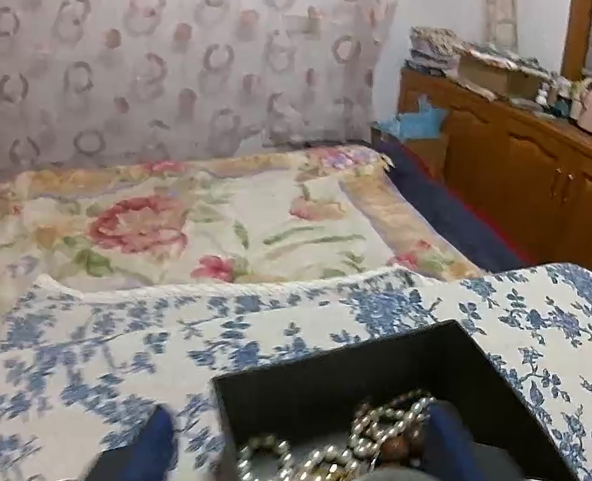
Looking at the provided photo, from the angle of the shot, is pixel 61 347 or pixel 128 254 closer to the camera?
pixel 61 347

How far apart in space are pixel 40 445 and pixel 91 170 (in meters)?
1.18

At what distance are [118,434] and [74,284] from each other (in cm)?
63.8

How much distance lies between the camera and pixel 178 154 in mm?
1936

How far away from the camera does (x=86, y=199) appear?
3.499ft

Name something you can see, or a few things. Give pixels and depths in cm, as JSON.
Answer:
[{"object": "bed", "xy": [182, 229], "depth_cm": 93.7}, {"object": "blue-and-white floral cloth", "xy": [35, 416], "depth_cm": 19.3}]

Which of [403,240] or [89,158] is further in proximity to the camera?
[89,158]

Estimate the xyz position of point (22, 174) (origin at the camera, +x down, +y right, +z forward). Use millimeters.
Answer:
(-237, -845, 1068)

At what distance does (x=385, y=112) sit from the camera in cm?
215.7

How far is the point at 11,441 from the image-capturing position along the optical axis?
0.18 m

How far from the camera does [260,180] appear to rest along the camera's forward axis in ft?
3.88

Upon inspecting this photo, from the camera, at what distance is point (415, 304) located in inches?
11.71

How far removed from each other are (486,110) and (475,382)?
5.464 ft

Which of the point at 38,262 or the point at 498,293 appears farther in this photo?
the point at 38,262

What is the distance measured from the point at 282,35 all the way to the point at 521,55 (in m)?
1.18

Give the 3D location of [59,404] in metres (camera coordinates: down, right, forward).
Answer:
(0.093, -0.144, 0.203)

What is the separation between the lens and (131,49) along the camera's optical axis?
5.277ft

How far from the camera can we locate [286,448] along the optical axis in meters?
0.19
